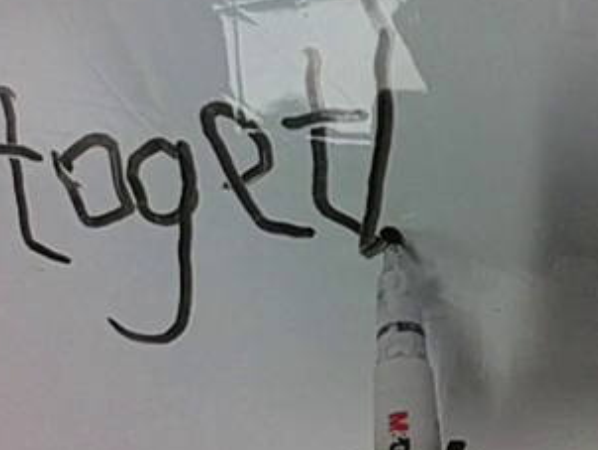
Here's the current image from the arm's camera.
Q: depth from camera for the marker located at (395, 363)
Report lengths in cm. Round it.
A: 11
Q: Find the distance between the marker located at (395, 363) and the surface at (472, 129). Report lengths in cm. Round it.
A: 5
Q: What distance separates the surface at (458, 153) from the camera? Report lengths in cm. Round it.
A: 13
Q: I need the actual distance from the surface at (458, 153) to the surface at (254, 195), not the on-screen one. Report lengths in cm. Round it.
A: 4
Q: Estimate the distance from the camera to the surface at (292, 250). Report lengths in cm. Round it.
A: 15
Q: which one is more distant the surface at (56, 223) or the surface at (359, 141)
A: surface at (56, 223)
